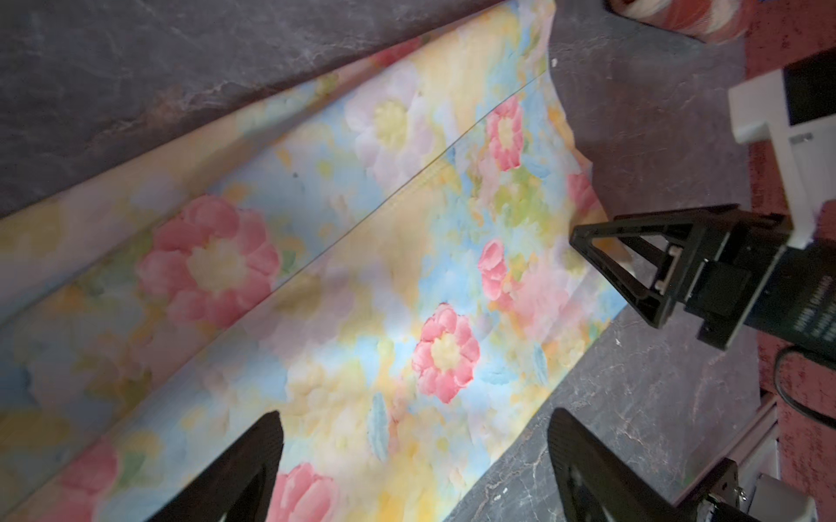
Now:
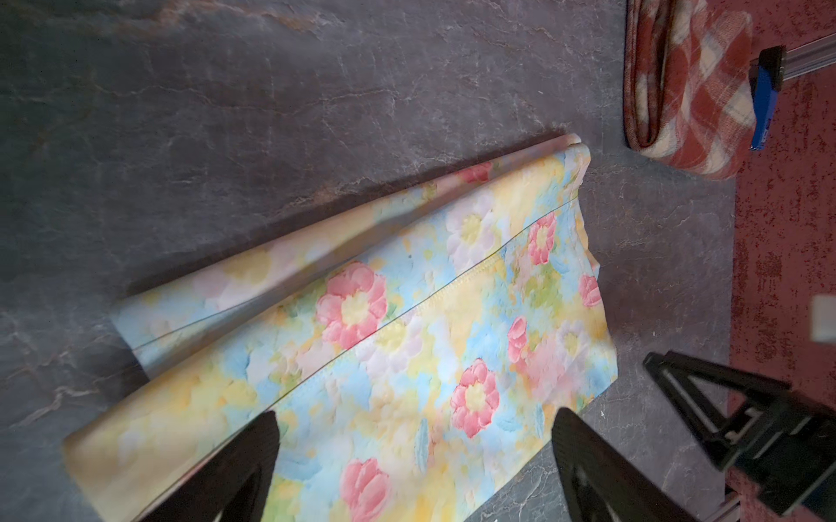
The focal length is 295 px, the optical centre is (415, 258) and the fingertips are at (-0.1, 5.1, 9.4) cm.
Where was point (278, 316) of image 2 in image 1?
[69, 298]
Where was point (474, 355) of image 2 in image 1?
[434, 300]
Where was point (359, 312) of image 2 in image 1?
[227, 270]
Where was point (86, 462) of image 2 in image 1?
out of view
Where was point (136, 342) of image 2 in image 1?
out of view
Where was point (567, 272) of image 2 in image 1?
[548, 175]
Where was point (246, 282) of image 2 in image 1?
[22, 256]
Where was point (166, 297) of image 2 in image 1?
out of view
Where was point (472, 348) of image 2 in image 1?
[429, 292]
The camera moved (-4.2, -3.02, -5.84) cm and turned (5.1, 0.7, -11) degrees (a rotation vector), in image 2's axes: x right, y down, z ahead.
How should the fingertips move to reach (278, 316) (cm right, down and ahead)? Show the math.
In image 1: (69, 298)
Lens distortion: small
Without the rotation = (69, 298) rotated by (-5.1, -0.7, 11) degrees = (54, 257)
Parallax in x = 54 - 278 = -224 px
Pixels from centre = 54 - 415 = -361 px
Depth = (focal length · move right - pixels from centre · move ahead) / parallax = (295 · (-4.2) - (-361) · (-5.84)) / (-224) = (-1239 - 2108.24) / (-224) = -3347.24 / (-224) = 14.9 cm
Right of the camera ≈ -7.0 cm
Down from the camera ≈ 2.8 cm
From the fingertips = (right, down, depth) - fingertips = (-7.0, 2.8, 14.9) - (-0.1, 5.1, 9.4) = (-6.9, -2.3, 5.5) cm
Between the fingers? no
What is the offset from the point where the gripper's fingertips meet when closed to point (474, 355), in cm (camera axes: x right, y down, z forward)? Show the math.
In image 1: (434, 300)
Lens distortion: small
Without the rotation = (434, 300) rotated by (-5.1, -0.7, 11) degrees = (420, 330)
Parallax in x = 420 - 474 = -54 px
Pixels from centre = 420 - 415 = 5 px
Depth = (focal length · move right - pixels from centre · move ahead) / parallax = (295 · (-4.2) - 5 · (-5.84)) / (-54) = (-1239 - (-29.2)) / (-54) = -1209.8 / (-54) = 22.4 cm
Right of the camera ≈ 4.5 cm
Down from the camera ≈ 6.9 cm
From the fingertips = (right, down, depth) - fingertips = (4.5, 6.9, 22.4) - (-0.1, 5.1, 9.4) = (4.6, 1.8, 13.0) cm
Between the fingers? no
